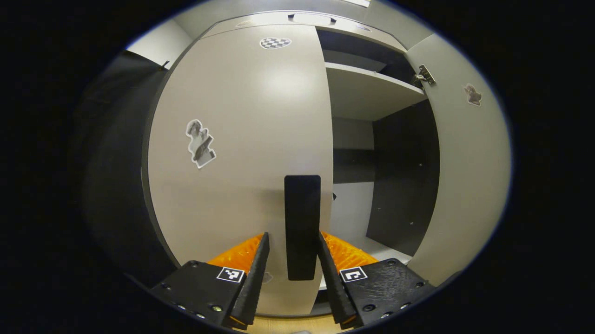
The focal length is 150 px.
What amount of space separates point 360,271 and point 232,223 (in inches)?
5.80

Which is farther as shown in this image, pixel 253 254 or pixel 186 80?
pixel 186 80

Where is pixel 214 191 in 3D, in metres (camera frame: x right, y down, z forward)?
(-0.095, 0.029, 0.152)

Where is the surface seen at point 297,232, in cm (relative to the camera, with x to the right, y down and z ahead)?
(0.2, 6.9, 13.2)

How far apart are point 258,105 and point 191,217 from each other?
18.2 centimetres

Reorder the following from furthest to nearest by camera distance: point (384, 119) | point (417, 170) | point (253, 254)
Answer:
point (384, 119), point (417, 170), point (253, 254)

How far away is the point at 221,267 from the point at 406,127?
40.5 centimetres

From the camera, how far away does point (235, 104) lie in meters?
0.150

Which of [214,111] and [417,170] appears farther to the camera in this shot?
[417,170]

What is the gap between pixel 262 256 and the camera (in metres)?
0.102

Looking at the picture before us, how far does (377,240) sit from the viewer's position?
352 millimetres

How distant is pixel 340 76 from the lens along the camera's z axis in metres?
0.183

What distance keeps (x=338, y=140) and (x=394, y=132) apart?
16.1cm

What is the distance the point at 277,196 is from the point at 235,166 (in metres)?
0.060

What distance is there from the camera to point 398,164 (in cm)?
30.5

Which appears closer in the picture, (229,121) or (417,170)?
(229,121)

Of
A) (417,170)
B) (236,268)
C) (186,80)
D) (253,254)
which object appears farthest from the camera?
(417,170)

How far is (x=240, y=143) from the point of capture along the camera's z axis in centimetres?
15.3

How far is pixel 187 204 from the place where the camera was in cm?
14.9

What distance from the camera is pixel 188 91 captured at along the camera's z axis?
0.462ft

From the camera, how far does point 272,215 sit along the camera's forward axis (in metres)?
0.160

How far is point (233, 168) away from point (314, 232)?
11.4 cm
